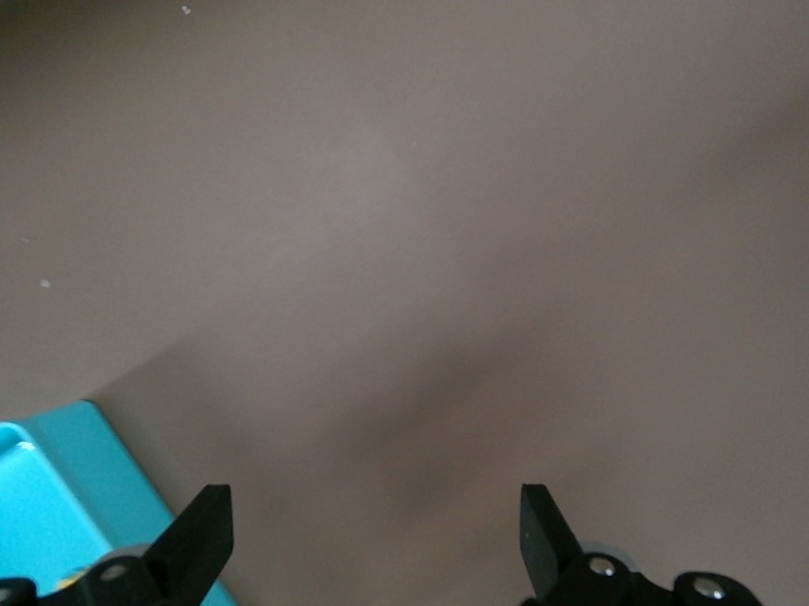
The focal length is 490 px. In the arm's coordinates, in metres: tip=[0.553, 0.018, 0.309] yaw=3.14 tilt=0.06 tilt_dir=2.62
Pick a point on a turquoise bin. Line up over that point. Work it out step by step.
Turquoise bin: at (80, 501)
Going straight down, the gripper lands at: (381, 335)
Offset right in the picture ≈ -0.235 m
Offset up in the picture ≈ -0.107 m
Picture right, in the arm's axes = (cos(yaw), sin(yaw)) = (cos(3.14), sin(3.14)) = (-1.000, 0.002)
Picture up, in the arm's axes = (-sin(yaw), cos(yaw)) = (-0.002, -1.000)
Move = offset right × picture right + offset up × picture up = -0.235 × (-1.000, 0.002) + (-0.107) × (-0.002, -1.000) = (0.235, 0.107) m
Goal = tip + move = (0.553, 0.018) + (0.235, 0.107) = (0.788, 0.125) m
Length of the move = √(0.235² + 0.107²) = 0.258 m
Lined up before the move (within 0.02 m)? 0.258 ≥ 0.02, so no
